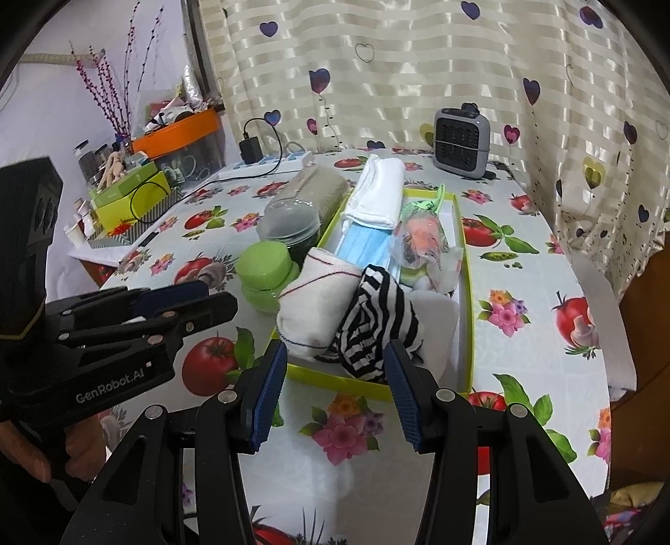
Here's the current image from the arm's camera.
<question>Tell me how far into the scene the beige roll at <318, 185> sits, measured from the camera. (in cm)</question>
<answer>About 33.0 centimeters.</answer>
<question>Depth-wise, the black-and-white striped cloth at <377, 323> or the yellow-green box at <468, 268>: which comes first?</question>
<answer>It looks like the black-and-white striped cloth is nearer.</answer>
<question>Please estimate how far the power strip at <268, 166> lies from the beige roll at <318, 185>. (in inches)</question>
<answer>Best guess: 12.4 inches.</answer>
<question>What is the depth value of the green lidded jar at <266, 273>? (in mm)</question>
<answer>Depth: 213 millimeters.</answer>
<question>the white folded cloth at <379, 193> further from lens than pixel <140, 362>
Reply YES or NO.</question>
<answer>YES.</answer>
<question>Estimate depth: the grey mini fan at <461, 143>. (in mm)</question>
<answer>Looks like 394 millimeters.</answer>
